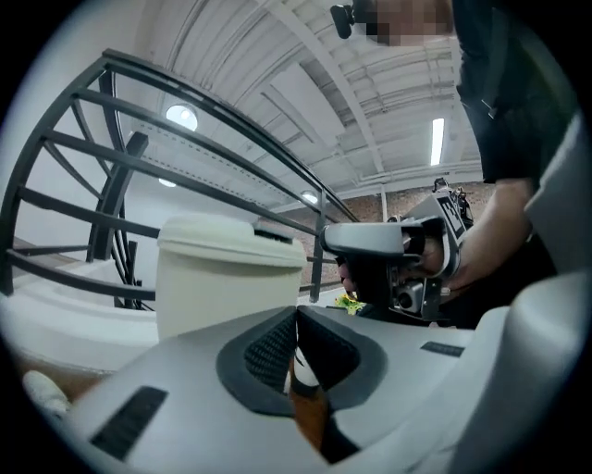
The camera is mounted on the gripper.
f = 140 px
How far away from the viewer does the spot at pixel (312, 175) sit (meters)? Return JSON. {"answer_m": 0.975}
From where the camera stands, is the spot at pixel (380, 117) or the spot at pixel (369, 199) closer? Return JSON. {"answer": "spot at pixel (380, 117)"}
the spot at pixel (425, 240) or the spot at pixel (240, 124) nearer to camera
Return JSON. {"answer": "spot at pixel (425, 240)"}
